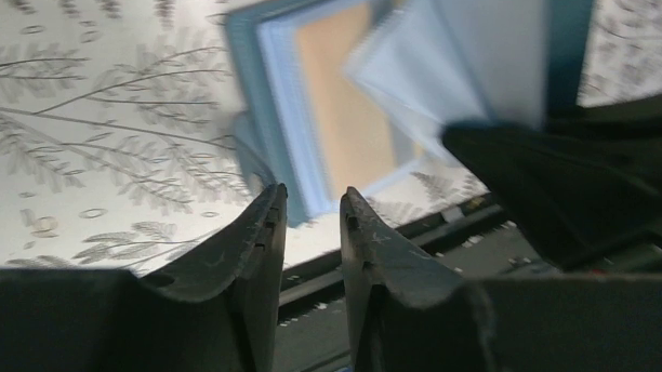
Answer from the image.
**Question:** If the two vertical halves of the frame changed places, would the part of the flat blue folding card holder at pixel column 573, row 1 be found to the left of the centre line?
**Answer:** yes

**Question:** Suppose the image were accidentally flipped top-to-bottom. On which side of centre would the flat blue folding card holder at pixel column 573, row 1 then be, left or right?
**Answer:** right

